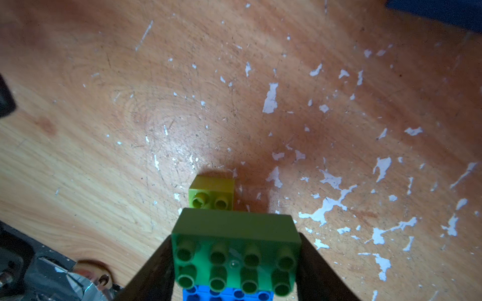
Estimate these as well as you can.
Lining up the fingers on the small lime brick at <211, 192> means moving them 19 mm to the left and 8 mm up.
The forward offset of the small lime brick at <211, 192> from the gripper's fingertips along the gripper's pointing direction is 31 mm.
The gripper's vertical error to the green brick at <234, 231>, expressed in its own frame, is 17 mm up.
